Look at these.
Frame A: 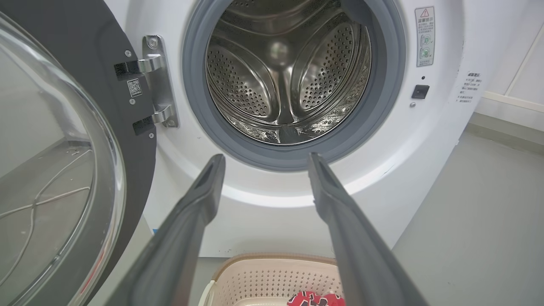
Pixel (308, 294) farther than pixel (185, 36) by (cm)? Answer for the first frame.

16 centimeters.

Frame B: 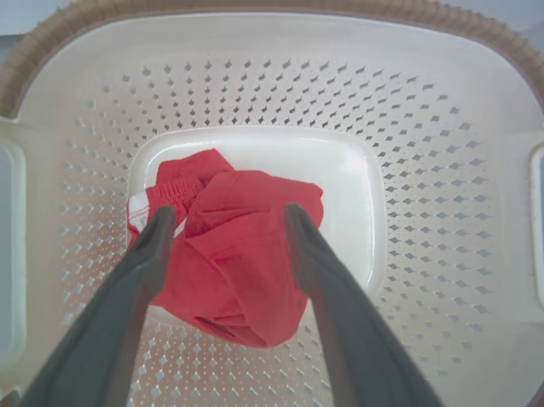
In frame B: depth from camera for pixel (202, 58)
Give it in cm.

18 centimeters.

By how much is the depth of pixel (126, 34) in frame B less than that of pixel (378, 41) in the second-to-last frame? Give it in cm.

18 centimeters.

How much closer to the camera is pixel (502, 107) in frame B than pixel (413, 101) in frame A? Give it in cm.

16 centimeters.

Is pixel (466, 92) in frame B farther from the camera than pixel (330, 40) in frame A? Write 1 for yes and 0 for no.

0

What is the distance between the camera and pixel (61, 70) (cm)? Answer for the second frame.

12 centimeters.

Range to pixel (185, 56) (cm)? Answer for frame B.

17 centimeters.

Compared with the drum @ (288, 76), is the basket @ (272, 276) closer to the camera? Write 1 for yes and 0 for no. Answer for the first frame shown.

1

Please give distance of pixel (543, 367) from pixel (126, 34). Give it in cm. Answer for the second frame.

30 centimeters.

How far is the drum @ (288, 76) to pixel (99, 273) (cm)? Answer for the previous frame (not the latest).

67 centimeters.

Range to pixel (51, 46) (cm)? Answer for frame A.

18 centimeters.

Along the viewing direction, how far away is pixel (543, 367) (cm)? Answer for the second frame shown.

18 centimeters.

